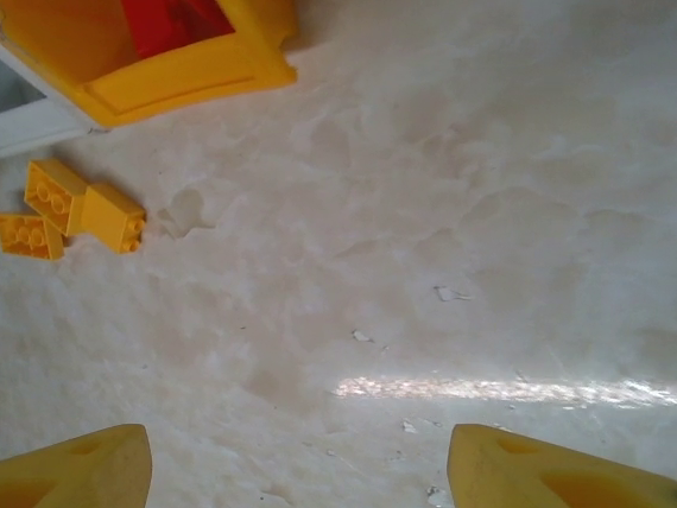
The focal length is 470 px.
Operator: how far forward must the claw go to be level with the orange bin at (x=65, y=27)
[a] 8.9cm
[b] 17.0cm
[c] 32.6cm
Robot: [b]
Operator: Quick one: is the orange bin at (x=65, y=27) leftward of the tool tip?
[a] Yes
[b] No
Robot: [a]
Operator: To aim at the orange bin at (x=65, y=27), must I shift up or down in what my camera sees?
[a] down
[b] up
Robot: [b]
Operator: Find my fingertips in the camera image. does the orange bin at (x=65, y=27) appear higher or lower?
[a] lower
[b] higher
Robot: [b]
